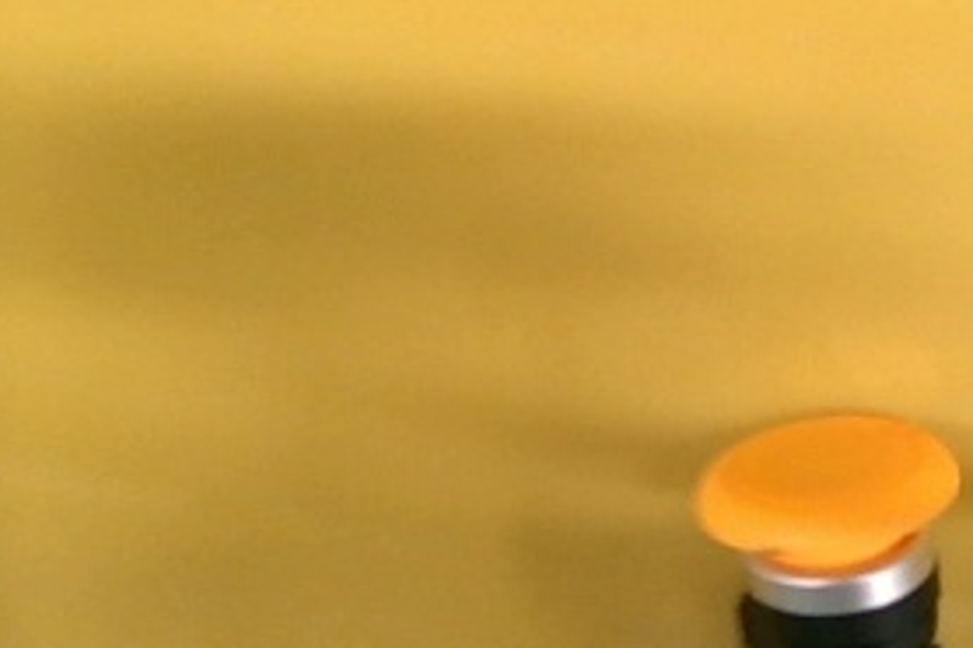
Q1. Set the gripper width for the yellow button near <831, 492>: how wide is it? Round it. Tell me briefly.
A1. The yellow button near <831, 492>: about 4 cm.

Q2. From where this photo was taken, how far away is the yellow tray near <232, 176>? Round it. Tell me briefly.
A2. It's 22 cm away.

Q3. So how far away from us is the yellow button near <831, 492> in this picture? Round it. Tell me briefly.
A3. 20 cm, roughly.

Q4. What's the distance between the yellow button near <831, 492> and the yellow tray near <232, 176>? Round it. Tell me briefly.
A4. Best guess: 11 cm.

